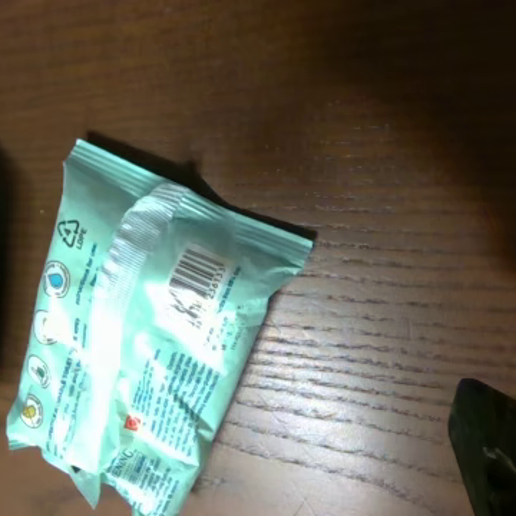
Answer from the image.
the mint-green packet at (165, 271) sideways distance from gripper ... 1.3 cm left.
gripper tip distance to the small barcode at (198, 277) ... 5.4 cm.
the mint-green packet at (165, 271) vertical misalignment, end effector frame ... 0.8 cm up.
